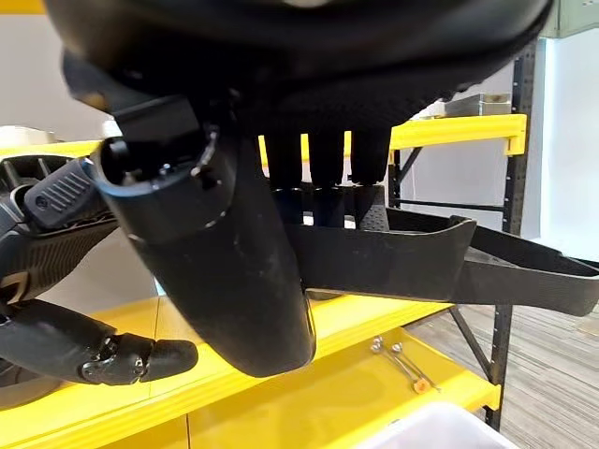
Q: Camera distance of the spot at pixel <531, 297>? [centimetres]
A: It's roughly 10.0 centimetres from the lens.
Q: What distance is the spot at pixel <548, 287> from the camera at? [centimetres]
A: Its depth is about 9.8 centimetres.
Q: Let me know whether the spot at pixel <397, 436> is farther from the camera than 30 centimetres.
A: Yes
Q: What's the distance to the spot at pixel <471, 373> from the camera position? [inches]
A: The camera is 37.3 inches from the spot at pixel <471, 373>.
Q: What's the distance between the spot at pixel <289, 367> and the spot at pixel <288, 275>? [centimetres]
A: 3.3 centimetres
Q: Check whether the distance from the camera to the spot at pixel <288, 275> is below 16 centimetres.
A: Yes
